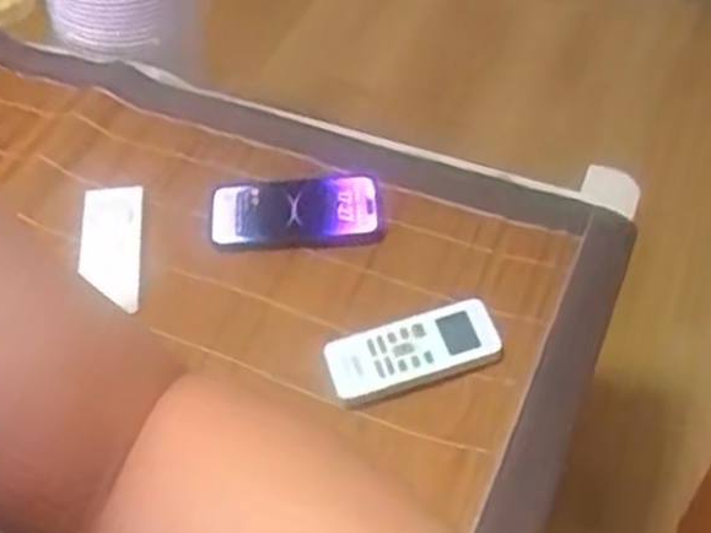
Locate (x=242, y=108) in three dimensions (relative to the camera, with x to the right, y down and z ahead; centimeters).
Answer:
(-11.1, -15.5, 96.0)

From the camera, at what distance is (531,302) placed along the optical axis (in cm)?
76.9

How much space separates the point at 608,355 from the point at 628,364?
3.5cm

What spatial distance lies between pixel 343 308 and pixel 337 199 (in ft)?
0.34

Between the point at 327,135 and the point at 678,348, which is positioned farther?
the point at 678,348

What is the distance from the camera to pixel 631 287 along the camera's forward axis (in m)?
1.64

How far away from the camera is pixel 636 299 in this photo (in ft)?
5.32

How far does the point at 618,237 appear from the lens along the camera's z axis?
80.6cm

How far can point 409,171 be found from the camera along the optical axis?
877mm

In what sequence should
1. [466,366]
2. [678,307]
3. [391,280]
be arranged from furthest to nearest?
[678,307] → [391,280] → [466,366]

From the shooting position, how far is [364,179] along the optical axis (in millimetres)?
856

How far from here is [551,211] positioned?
828 mm

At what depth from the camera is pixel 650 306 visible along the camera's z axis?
1.57 meters

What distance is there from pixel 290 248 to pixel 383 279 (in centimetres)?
8.5

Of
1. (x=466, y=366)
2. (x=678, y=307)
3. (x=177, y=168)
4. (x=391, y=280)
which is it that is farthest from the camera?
(x=678, y=307)

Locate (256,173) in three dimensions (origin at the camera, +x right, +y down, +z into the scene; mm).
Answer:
(-92, -85, 901)

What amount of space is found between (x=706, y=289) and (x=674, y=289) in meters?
0.05

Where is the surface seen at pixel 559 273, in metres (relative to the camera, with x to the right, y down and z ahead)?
(0.164, 0.005, 0.780)

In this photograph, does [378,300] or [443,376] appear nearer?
[443,376]

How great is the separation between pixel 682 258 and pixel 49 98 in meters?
1.05

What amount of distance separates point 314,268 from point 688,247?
0.93m

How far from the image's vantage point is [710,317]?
1492 millimetres
